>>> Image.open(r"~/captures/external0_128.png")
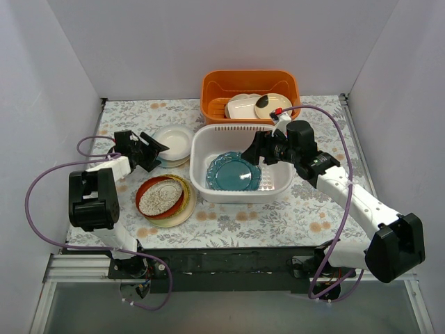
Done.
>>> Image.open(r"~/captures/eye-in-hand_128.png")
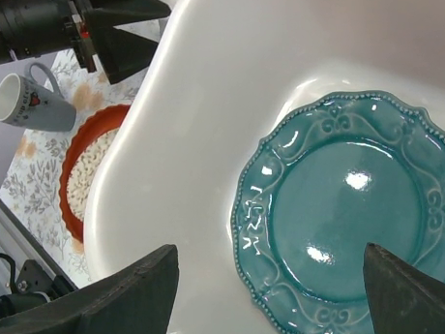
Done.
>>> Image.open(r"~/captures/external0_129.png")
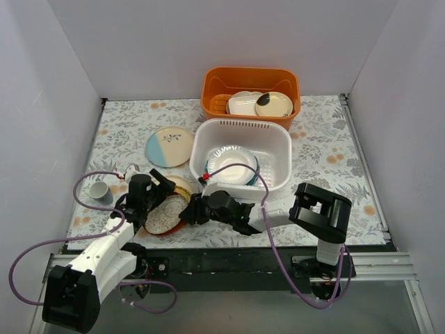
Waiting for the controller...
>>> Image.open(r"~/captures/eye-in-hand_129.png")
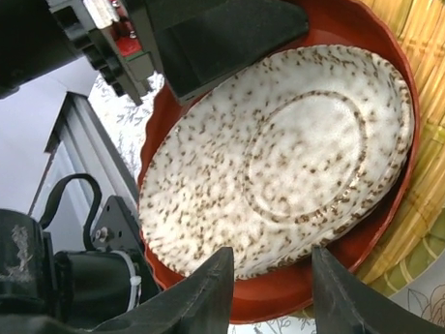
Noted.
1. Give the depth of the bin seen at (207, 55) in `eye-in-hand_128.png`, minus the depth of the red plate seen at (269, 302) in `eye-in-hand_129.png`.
0.129 m
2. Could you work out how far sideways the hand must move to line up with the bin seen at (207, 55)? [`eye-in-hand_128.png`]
0.053 m left
